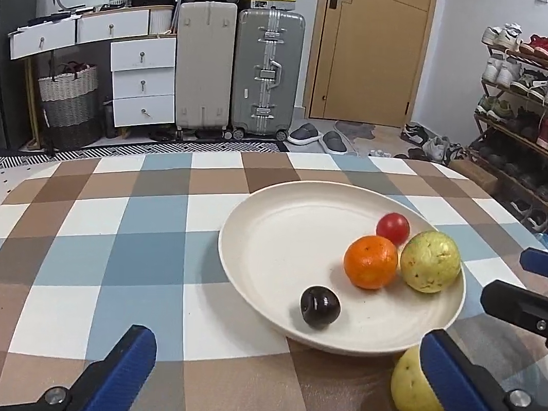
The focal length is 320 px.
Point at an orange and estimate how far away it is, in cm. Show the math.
Position in the image: (371, 259)
Edge pixels: (366, 288), (375, 235)
Size in pixels = √((375 - 366)² + (288 - 235)²) = 54 px
True size ≈ 3.9 cm
Distance = focal length · true size / size in pixels = 320 · 3.9 / 54 = 23.1 cm
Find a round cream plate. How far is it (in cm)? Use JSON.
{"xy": [285, 240], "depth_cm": 26.9}
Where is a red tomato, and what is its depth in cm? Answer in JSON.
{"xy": [391, 227], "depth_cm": 26.0}
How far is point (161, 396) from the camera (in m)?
0.150
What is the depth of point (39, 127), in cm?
135.8
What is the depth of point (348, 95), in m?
2.161
